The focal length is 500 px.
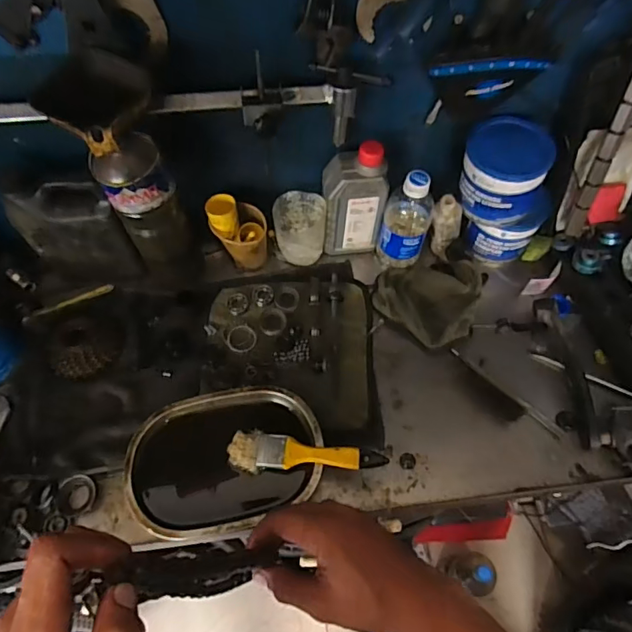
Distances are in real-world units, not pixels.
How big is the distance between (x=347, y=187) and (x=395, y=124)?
9.7cm

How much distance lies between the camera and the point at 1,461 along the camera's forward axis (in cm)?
59.1

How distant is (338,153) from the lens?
2.082 feet

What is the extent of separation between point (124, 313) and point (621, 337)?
659 mm

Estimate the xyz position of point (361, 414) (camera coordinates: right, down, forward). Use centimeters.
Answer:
(5.6, 12.3, 62.3)

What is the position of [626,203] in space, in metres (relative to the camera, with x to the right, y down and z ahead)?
(0.438, -0.160, 0.704)

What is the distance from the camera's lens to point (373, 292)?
2.351 feet

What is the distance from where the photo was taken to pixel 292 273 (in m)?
0.73

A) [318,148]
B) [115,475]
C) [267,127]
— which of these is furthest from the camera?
[318,148]

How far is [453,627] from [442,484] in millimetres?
235

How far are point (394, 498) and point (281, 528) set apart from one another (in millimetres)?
222

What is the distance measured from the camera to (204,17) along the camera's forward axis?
490 mm

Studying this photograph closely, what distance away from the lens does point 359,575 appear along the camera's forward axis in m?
0.36

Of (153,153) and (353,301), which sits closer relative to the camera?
(153,153)

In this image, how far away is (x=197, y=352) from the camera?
66.6 centimetres

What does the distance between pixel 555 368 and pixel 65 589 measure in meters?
0.61

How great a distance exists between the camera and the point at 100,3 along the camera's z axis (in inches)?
17.60

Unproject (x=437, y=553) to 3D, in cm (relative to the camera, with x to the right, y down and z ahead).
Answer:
(32.2, 62.7, 131.8)

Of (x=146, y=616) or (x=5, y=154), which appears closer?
(x=5, y=154)

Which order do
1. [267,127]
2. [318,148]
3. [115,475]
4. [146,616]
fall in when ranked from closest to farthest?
[267,127] < [115,475] < [318,148] < [146,616]

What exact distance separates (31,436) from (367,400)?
1.364 ft

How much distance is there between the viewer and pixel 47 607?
246 millimetres

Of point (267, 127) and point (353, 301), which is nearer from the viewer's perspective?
point (267, 127)
